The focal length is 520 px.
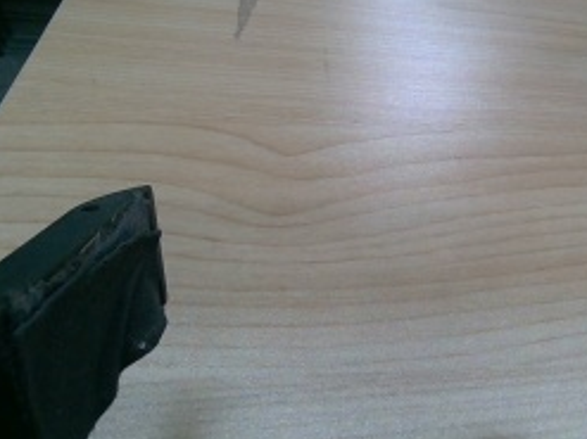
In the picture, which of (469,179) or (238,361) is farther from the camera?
(469,179)

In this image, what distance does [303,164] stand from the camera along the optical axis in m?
0.16

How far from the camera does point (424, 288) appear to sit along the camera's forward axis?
0.426ft

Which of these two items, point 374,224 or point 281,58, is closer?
point 374,224

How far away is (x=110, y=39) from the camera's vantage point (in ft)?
0.64

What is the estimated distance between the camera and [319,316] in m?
0.12

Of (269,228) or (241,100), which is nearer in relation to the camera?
(269,228)

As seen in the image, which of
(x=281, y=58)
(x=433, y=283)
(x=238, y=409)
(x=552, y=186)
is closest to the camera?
(x=238, y=409)

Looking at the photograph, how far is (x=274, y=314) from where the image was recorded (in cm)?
12.5

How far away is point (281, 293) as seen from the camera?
0.422 feet

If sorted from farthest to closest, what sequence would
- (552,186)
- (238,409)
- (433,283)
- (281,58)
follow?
(281,58), (552,186), (433,283), (238,409)

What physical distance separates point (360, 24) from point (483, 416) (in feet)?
0.53

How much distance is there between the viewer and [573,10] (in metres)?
0.23

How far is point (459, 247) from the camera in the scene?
0.14m

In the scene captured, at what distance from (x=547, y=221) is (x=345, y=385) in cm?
8.0

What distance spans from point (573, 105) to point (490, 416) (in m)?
0.13

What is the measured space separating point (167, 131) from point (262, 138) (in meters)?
0.03

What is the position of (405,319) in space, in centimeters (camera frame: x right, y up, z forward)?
(2.7, -2.4, 12.4)

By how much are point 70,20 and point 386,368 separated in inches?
6.73

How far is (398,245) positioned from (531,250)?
1.51 inches

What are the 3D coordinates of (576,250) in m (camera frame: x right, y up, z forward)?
(0.081, -0.009, 0.139)

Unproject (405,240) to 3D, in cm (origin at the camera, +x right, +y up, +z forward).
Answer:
(3.1, -0.6, 14.0)

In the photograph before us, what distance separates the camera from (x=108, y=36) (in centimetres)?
19.4
